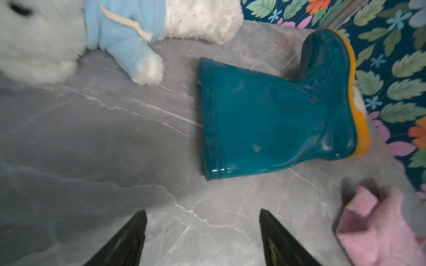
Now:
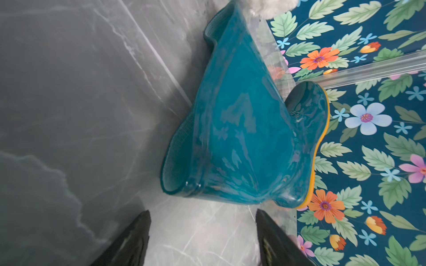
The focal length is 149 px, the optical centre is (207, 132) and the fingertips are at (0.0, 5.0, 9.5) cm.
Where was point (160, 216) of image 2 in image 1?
[213, 195]
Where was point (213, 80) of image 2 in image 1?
[209, 108]
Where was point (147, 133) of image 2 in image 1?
[188, 155]
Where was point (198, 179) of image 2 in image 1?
[219, 168]
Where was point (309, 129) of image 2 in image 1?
[329, 80]
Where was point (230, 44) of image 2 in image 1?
[209, 83]
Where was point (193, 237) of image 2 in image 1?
[243, 204]
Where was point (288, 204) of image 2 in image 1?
[338, 155]
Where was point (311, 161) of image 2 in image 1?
[345, 104]
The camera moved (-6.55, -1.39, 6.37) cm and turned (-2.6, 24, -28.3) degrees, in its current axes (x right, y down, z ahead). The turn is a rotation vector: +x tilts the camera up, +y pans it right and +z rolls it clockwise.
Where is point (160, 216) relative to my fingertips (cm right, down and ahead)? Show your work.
Same point in image 1: (213, 195)
Lens distortion: small, but non-square pixels can throw off triangulation
Depth: about 10.6 cm
Right of the camera: about -3.4 cm
Down from the camera: about 5.6 cm
Offset = (right, down, depth) - fingertips = (-3.4, 5.6, 10.6) - (0.0, 5.0, 9.5) = (-3.4, 0.6, 1.1) cm
Between the fingers? maybe
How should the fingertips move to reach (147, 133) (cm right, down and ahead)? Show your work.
Same point in image 1: (188, 155)
Lens distortion: small
Without the rotation = (188, 155) rotated by (2.6, -24, 28.3) degrees = (110, 121)
Shift in x = 110 - 147 = -37 px
Pixels from centre = 110 - 207 = -97 px
Depth = (focal length * move right - pixels from centre * move ahead) / shift = (149 * (-6.55) - (-97) * 6.37) / (-37) = (-975.95 - (-617.89)) / (-37) = -358.06 / (-37) = 9.7 cm
Right of the camera = (x - centre x) * depth / focal length = (147 - 207) * 9.7 / 149 = -3.9 cm
Down from the camera = (y - centre y) * depth / focal length = (133 - 132) * 9.7 / 149 = 0.1 cm
Offset = (right, down, depth) - fingertips = (-3.9, 0.1, 9.7) - (0.0, 5.0, 9.5) = (-3.9, -4.9, 0.2) cm
Between the fingers? no
